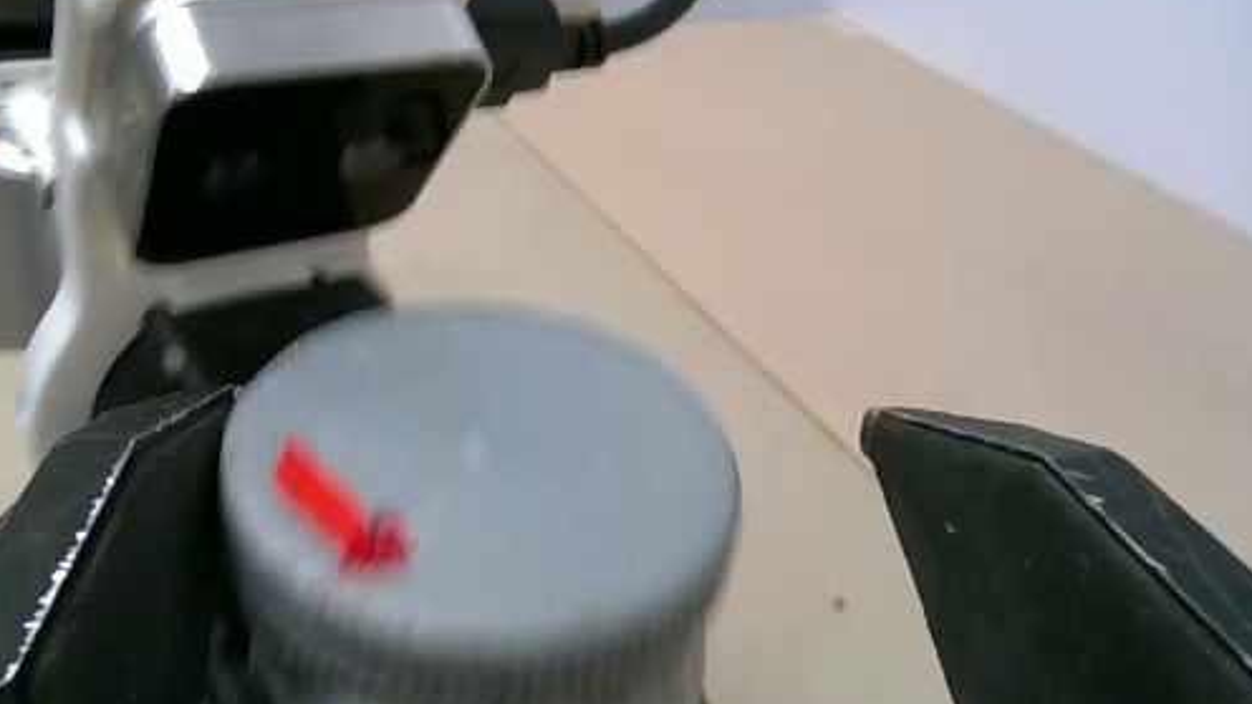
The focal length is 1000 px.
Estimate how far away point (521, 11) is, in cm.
13.3
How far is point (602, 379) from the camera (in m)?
0.10
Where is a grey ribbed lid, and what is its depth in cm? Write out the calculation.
Location: (559, 483)
Endpoints: (223, 492), (738, 492)
Size in the image = 738 − 223 = 515 px
Physical size ≈ 4.4 cm
Depth = focal length × physical size ÷ size in the image = 1000 × 4.4 ÷ 515 = 8.5 cm
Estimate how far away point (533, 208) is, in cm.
51.5
